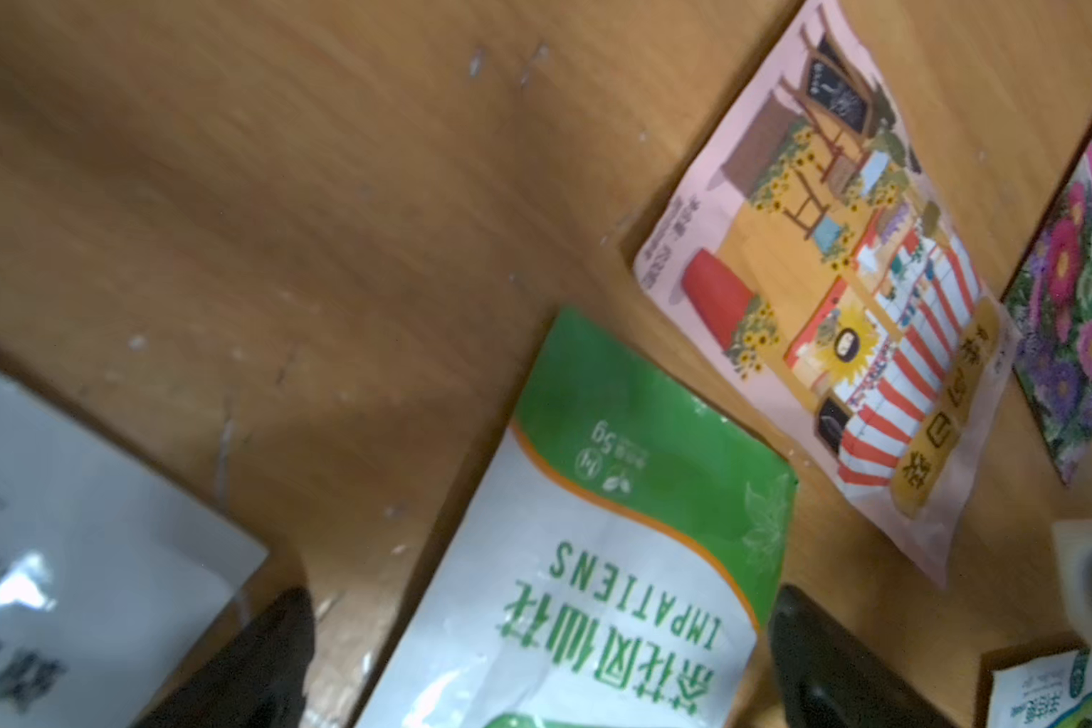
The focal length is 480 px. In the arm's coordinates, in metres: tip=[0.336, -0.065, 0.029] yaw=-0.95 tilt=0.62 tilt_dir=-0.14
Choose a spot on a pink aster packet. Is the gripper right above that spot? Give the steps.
Pink aster packet: pixel (1089, 278)
Going straight down, the gripper lands at: (492, 563)
Offset right in the picture ≈ 0.318 m
Offset up in the picture ≈ 0.074 m
Picture right, in the arm's axes = (cos(yaw), sin(yaw)) = (cos(-0.95), sin(-0.95)) = (0.582, -0.813)
Picture up, in the arm's axes = (-sin(yaw), cos(yaw)) = (0.813, 0.582)
Move = offset right × picture right + offset up × picture up = 0.318 × (0.582, -0.813) + 0.074 × (0.813, 0.582) = (0.245, -0.215) m
Target = tip + move = (0.336, -0.065) + (0.245, -0.215) = (0.581, -0.280) m
Distance to move = √(0.245² + (-0.215)²) = 0.326 m
Lined up (within 0.02 m)? 0.326 ≥ 0.02, so no
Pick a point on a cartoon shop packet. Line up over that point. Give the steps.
Cartoon shop packet: pixel (851, 321)
Going straight down, the gripper lands at: (492, 563)
Offset right in the picture ≈ 0.132 m
Offset up in the picture ≈ 0.053 m
Picture right, in the arm's axes = (cos(yaw), sin(yaw)) = (cos(-0.95), sin(-0.95)) = (0.582, -0.813)
Picture up, in the arm's axes = (-sin(yaw), cos(yaw)) = (0.813, 0.582)
Move = offset right × picture right + offset up × picture up = 0.132 × (0.582, -0.813) + 0.053 × (0.813, 0.582) = (0.120, -0.076) m
Target = tip + move = (0.336, -0.065) + (0.120, -0.076) = (0.456, -0.141) m
Distance to move = √(0.120² + (-0.076)²) = 0.142 m
Lined up before the move (within 0.02 m)? 0.142 ≥ 0.02, so no
